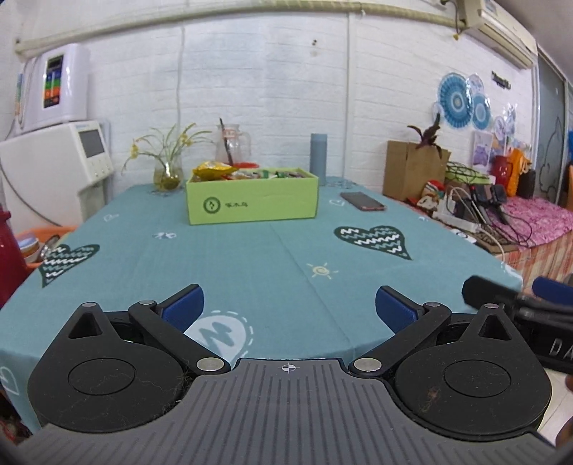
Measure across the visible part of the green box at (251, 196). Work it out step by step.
True size ≈ 28.0 cm
Opposite edges: (186, 197), (318, 195)
Size in pixels = √((318 − 186)² + (197 − 195)²) = 132 px
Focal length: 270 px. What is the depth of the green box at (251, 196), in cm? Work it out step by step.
Distance = focal length × true size ÷ size in pixels = 270 × 28.0 ÷ 132 = 57.3 cm
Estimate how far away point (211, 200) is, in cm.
52.7
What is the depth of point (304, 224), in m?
0.560
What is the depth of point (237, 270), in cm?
38.0
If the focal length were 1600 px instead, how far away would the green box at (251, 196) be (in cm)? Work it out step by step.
Distance = focal length × true size ÷ size in pixels = 1600 × 28.0 ÷ 132 = 339.4 cm
